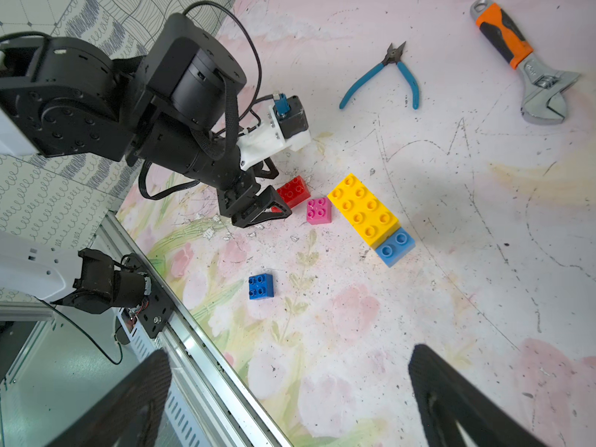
The pink brick at pixel 318,205 and the oblong yellow studded plastic brick at pixel 373,221, which one is more close to the robot fingers?
The oblong yellow studded plastic brick
